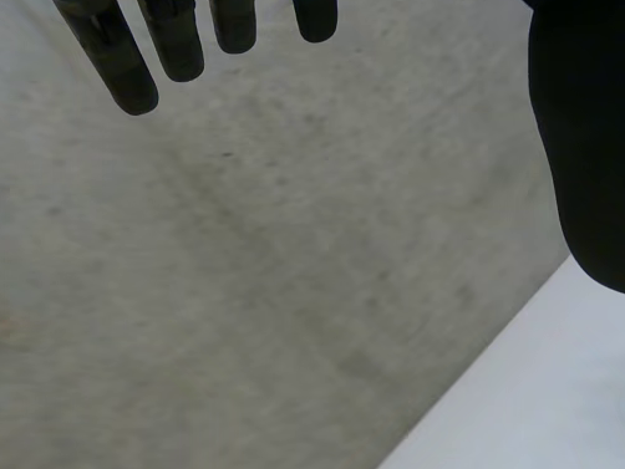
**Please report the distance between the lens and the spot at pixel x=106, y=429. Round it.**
55cm.

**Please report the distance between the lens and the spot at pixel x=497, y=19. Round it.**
80cm.

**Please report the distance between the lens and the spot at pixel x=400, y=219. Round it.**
68cm.

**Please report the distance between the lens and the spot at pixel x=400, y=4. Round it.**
77cm.

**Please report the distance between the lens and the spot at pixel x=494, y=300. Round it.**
68cm.

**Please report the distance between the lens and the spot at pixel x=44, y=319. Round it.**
56cm.

